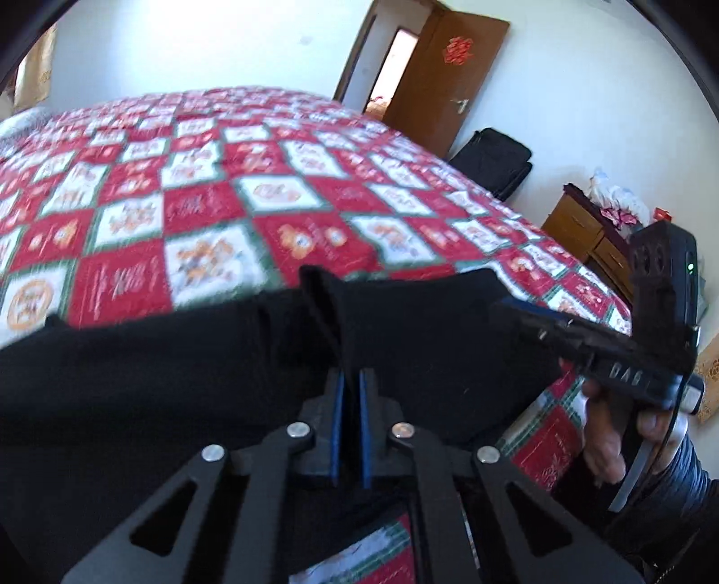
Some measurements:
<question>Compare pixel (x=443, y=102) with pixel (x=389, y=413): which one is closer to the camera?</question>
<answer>pixel (x=389, y=413)</answer>
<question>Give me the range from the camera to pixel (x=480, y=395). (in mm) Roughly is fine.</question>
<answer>180 millimetres</answer>
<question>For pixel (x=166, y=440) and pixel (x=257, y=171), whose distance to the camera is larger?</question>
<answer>pixel (x=257, y=171)</answer>
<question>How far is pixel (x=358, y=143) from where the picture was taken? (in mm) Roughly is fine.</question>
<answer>565 millimetres</answer>
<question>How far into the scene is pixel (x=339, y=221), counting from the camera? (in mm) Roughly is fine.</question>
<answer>276 millimetres</answer>
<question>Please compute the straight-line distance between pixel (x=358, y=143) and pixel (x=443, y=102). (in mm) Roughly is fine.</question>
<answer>2189 millimetres</answer>
